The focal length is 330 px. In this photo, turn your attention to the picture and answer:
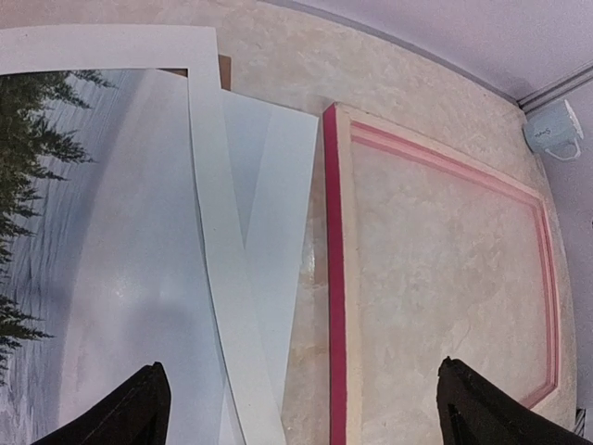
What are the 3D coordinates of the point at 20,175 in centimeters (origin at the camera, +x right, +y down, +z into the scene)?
(-16.9, -2.9, 14.9)

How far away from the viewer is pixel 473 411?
0.068 m

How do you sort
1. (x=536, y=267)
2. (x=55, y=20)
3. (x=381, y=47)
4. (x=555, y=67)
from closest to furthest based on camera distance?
(x=55, y=20) < (x=381, y=47) < (x=536, y=267) < (x=555, y=67)

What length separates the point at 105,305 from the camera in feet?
0.520

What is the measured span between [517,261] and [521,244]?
3.5 cm

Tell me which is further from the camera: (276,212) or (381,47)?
(381,47)

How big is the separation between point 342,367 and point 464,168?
0.877ft

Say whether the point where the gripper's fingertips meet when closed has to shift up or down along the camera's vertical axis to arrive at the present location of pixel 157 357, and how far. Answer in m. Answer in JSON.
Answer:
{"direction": "down", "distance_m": 0.026}

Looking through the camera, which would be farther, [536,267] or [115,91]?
[536,267]

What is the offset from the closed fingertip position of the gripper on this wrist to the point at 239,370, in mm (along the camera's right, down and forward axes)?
(-36, 37, 87)

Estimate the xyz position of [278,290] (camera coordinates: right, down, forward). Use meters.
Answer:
(-0.012, 0.044, 0.209)

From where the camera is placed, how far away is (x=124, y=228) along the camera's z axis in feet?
0.573

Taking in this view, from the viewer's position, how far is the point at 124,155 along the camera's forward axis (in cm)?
18.5

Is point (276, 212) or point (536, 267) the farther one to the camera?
point (536, 267)

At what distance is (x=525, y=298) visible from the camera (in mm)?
371

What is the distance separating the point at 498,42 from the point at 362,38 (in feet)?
0.870

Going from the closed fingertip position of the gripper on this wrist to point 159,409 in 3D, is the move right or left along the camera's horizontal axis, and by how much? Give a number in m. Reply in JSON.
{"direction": "left", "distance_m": 0.045}

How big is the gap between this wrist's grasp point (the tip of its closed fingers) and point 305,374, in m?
0.124

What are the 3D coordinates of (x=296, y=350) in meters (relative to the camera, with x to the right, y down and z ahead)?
(0.000, 0.086, 0.208)

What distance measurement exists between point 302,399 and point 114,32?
306mm

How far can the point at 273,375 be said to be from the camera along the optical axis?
188 millimetres

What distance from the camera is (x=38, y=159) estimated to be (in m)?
0.156

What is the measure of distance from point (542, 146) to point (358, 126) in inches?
18.54

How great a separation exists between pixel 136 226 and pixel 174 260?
0.101ft

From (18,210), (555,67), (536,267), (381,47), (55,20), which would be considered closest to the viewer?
(18,210)

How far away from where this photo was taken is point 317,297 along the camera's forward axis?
22.6cm

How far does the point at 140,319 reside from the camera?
0.166 m
